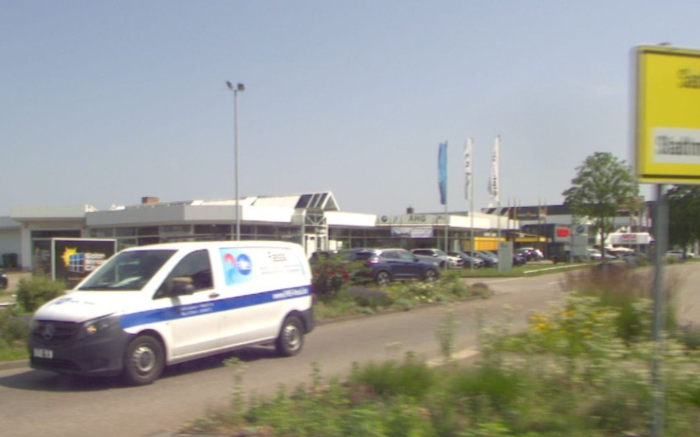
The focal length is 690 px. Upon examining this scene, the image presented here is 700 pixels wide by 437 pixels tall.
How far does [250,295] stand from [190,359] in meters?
1.47

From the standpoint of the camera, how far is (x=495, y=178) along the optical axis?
1687 inches

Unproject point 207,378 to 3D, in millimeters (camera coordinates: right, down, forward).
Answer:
(-1968, 2121, 9274)

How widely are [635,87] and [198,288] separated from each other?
6.44 m

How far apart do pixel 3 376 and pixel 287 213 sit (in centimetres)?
4404

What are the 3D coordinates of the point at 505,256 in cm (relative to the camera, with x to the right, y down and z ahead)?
(1061, 262, 5052)

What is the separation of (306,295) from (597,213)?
68563 millimetres

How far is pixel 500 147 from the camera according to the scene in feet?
143

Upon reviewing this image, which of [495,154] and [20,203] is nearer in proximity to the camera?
[495,154]

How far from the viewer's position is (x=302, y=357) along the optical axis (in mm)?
11423

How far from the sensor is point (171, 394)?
8.08 meters

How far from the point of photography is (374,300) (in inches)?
756

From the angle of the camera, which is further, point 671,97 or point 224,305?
point 224,305

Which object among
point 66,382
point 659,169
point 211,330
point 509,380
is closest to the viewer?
point 659,169

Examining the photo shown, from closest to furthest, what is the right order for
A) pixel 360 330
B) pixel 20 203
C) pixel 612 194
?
pixel 360 330, pixel 20 203, pixel 612 194

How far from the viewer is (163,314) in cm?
904

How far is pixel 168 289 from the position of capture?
9183 mm

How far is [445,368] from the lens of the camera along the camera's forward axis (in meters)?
9.06

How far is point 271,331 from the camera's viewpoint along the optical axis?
1095cm

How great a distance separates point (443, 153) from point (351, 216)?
18762 mm

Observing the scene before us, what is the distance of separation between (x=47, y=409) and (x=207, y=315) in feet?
9.63

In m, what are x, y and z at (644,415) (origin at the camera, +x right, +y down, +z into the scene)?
(2.53, 1.66, 6.37)

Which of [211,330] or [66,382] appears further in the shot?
[211,330]
